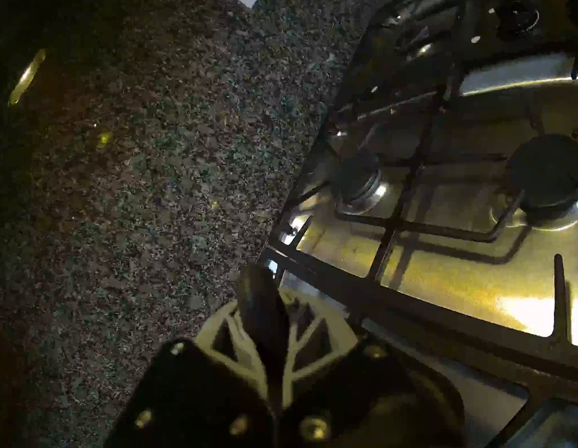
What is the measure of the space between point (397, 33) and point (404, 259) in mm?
426

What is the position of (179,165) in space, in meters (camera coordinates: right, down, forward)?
(-0.186, -0.099, 0.452)

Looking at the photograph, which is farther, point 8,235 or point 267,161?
point 267,161

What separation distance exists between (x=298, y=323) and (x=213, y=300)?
446 mm

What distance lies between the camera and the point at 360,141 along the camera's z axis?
416 millimetres

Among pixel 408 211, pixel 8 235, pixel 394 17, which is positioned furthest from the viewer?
pixel 394 17

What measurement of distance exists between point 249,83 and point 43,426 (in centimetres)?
74.7

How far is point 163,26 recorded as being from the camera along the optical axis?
408 mm

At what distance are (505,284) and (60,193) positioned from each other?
55.6 centimetres

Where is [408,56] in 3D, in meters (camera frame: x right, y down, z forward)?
(0.196, -0.272, 0.418)

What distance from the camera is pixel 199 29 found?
0.44 meters

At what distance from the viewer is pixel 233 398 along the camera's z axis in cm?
6.2

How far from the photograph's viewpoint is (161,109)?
0.43 m

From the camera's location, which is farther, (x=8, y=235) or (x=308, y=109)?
(x=308, y=109)

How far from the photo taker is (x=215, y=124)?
47.4 centimetres

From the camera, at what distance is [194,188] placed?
0.47 m

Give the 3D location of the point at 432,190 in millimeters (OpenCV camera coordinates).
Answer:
(155, -35, 293)

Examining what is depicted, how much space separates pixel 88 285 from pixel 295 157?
436 millimetres

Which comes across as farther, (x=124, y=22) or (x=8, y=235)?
(x=124, y=22)

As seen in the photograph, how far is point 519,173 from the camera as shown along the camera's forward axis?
21.5 cm

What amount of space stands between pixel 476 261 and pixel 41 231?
55.8 cm

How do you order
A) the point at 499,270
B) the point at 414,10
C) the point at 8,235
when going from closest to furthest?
the point at 499,270
the point at 8,235
the point at 414,10

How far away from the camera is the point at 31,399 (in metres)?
0.36
